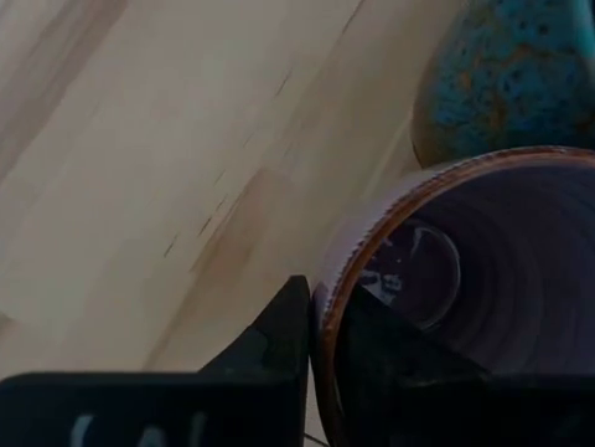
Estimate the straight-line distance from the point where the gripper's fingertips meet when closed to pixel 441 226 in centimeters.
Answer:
5.8

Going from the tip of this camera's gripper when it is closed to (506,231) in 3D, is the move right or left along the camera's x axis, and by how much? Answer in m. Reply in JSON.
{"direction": "right", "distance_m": 0.056}

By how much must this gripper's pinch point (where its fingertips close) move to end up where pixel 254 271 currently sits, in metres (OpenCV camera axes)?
(-0.031, 0.007, 0.119)

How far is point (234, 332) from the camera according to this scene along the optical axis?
225mm

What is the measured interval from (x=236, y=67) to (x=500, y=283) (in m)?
0.179

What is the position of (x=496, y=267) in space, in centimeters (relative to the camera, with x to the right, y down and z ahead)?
(6.6, 1.5, 13.5)

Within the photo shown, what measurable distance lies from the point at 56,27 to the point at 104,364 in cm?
18.4

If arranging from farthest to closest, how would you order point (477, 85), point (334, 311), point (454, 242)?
point (454, 242) > point (477, 85) > point (334, 311)

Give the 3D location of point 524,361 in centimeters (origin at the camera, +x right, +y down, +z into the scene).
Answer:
(7.0, 4.3, 12.5)

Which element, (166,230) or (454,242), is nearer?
(454,242)

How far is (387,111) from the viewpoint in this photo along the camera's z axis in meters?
0.249

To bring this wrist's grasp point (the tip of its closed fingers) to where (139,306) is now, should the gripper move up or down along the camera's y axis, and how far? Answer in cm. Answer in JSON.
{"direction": "down", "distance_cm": 2.5}

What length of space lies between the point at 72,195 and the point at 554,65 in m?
0.216

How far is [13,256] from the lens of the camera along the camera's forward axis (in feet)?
0.667

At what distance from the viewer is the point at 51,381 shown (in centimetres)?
3.3

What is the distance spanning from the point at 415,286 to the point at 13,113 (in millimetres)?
218

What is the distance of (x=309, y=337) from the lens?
0.084 metres

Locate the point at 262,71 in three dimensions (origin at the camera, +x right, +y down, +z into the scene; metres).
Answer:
(-0.021, -0.089, 0.234)

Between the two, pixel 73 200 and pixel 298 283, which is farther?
pixel 73 200

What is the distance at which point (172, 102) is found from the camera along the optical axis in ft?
0.733

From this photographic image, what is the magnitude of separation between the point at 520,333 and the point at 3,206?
24.1 cm

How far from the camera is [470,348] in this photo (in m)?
0.139

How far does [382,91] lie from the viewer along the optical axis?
24.9cm

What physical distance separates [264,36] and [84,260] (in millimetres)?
162

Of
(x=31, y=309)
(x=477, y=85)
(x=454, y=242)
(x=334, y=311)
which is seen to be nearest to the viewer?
(x=334, y=311)

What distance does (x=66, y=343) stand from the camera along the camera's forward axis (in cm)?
20.7

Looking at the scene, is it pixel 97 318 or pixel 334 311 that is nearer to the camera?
pixel 334 311
